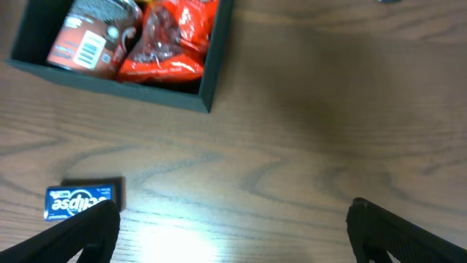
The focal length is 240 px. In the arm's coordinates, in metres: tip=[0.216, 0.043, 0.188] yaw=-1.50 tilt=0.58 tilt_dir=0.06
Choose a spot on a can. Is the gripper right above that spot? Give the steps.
Can: pixel (98, 31)
Where the gripper would land: (231, 182)
Offset right in the image ≈ -0.137 m
Offset up in the image ≈ 0.156 m
Image right, in the arm's axes = (cos(yaw), sin(yaw)) = (cos(-1.50), sin(-1.50)) = (0.071, -0.997)
Image up, in the arm's axes = (-sin(yaw), cos(yaw)) = (0.997, 0.071)
Move = offset right × image right + offset up × image up = -0.137 × (0.071, -0.997) + 0.156 × (0.997, 0.071) = (0.146, 0.148) m
Target = tip + move = (0.216, 0.043) + (0.146, 0.148) = (0.362, 0.191) m
Length of the move = √(0.146² + 0.148²) = 0.208 m
Lined up (within 0.02 m)? 0.208 ≥ 0.02, so no
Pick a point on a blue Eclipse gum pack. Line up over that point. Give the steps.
Blue Eclipse gum pack: pixel (68, 199)
Where the gripper would land: (231, 182)
Offset right in the image ≈ -0.185 m
Offset up in the image ≈ -0.019 m
Image right, in the arm's axes = (cos(yaw), sin(yaw)) = (cos(-1.50), sin(-1.50)) = (0.071, -0.997)
Image up, in the arm's axes = (-sin(yaw), cos(yaw)) = (0.997, 0.071)
Move = offset right × image right + offset up × image up = -0.185 × (0.071, -0.997) + (-0.019) × (0.997, 0.071) = (-0.032, 0.183) m
Target = tip + move = (0.216, 0.043) + (-0.032, 0.183) = (0.184, 0.226) m
Length of the move = √((-0.032)² + 0.183²) = 0.186 m
Lined up to begin with (within 0.02 m)? 0.186 ≥ 0.02, so no
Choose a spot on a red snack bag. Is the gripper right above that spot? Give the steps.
Red snack bag: pixel (164, 59)
Where the gripper would land: (231, 182)
Offset right in the image ≈ -0.073 m
Offset up in the image ≈ 0.133 m
Image right, in the arm's axes = (cos(yaw), sin(yaw)) = (cos(-1.50), sin(-1.50)) = (0.071, -0.997)
Image up, in the arm's axes = (-sin(yaw), cos(yaw)) = (0.997, 0.071)
Move = offset right × image right + offset up × image up = -0.073 × (0.071, -0.997) + 0.133 × (0.997, 0.071) = (0.127, 0.082) m
Target = tip + move = (0.216, 0.043) + (0.127, 0.082) = (0.343, 0.125) m
Length of the move = √(0.127² + 0.082²) = 0.151 m
Lined up (within 0.02 m)? 0.151 ≥ 0.02, so no
